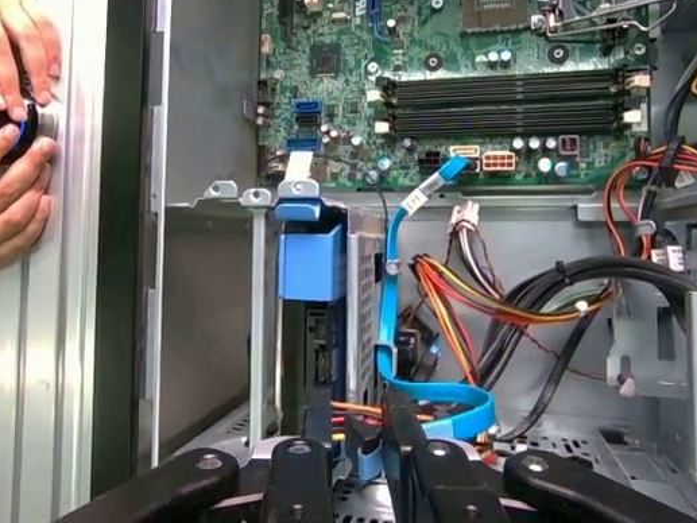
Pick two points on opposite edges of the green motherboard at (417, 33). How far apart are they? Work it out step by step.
Real span ≈ 24.3 cm
Edge pixels: (262, 33), (643, 33)
Apparent span = 643 - 262 = 381 px
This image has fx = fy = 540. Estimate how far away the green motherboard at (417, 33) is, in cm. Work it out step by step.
Distance from the camera = focal length * real span / apparent span = 540 * 24.3 / 381 = 34.4 cm
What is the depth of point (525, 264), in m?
0.334
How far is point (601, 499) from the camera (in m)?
0.094
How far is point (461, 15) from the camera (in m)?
0.342
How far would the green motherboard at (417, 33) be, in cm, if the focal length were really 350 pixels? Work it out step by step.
Distance from the camera = focal length * real span / apparent span = 350 * 24.3 / 381 = 22.3 cm
